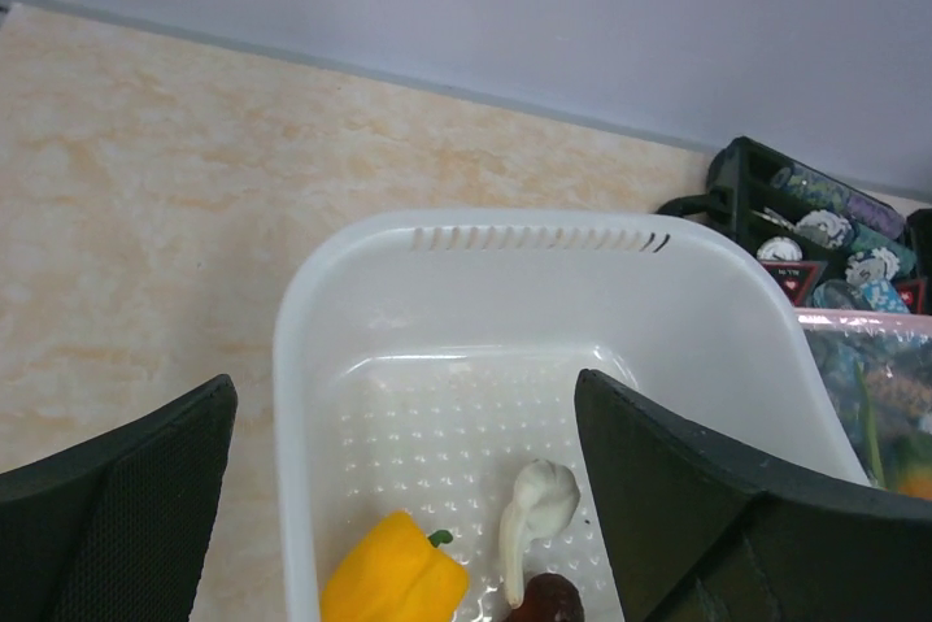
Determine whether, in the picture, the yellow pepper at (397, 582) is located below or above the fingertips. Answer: below
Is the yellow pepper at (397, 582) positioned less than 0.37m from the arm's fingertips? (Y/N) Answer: Y
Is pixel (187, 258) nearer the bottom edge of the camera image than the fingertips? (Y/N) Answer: N
